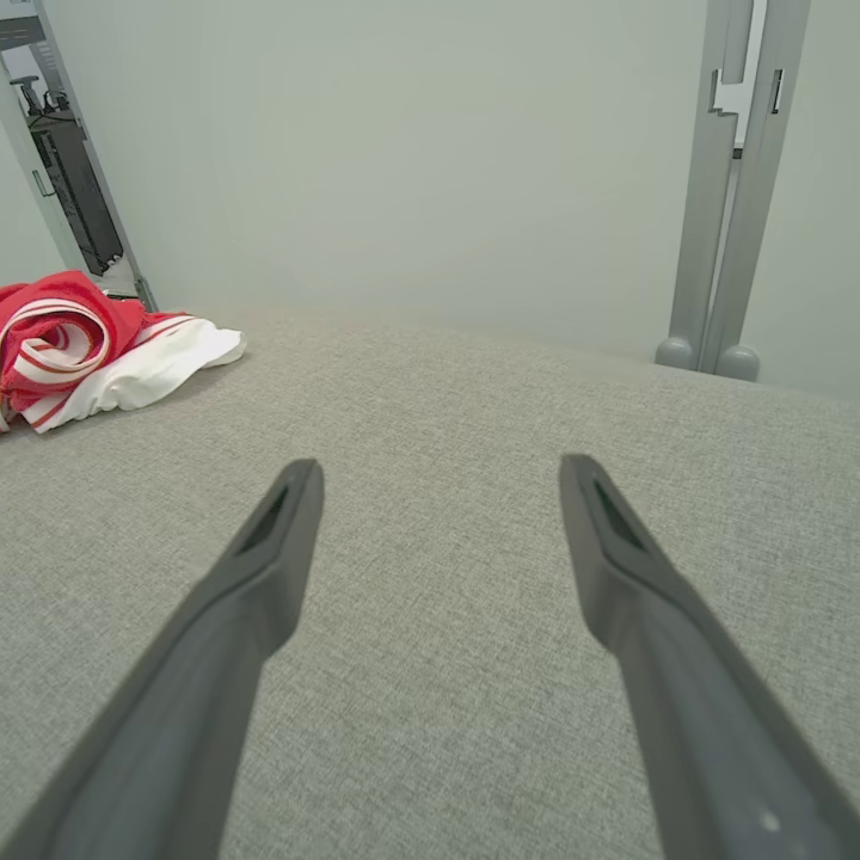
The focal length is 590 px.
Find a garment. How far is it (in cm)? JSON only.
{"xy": [36, 357], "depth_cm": 34.4}
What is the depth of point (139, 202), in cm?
104.3
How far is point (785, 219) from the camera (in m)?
0.55
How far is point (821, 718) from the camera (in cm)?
17.2
